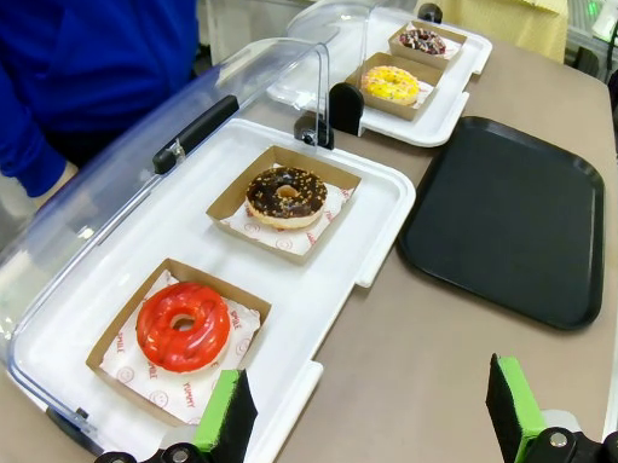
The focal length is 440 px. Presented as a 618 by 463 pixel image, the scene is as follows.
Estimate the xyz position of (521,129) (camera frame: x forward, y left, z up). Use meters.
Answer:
(0.671, -0.359, 0.175)

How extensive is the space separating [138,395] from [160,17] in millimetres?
507

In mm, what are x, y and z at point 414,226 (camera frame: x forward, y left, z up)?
(528, -129, 6)

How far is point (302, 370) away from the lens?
382 mm

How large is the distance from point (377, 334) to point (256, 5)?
1078mm

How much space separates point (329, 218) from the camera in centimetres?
52.2

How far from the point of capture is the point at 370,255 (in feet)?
1.547

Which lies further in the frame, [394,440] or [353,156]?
[353,156]

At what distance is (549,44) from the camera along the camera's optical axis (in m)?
1.464

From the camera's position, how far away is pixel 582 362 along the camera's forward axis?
0.400 metres

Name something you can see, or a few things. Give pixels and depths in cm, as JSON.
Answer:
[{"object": "yellow donut", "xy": [391, 84], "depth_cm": 68.4}]

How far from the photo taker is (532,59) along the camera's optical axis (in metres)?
0.861

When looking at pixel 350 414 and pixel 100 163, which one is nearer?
pixel 100 163

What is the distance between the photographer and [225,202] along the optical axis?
1.688ft

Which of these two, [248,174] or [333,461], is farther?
[248,174]

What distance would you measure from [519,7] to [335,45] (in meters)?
1.347

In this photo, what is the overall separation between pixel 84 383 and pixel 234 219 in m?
0.255

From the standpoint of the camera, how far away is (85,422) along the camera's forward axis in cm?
31.4
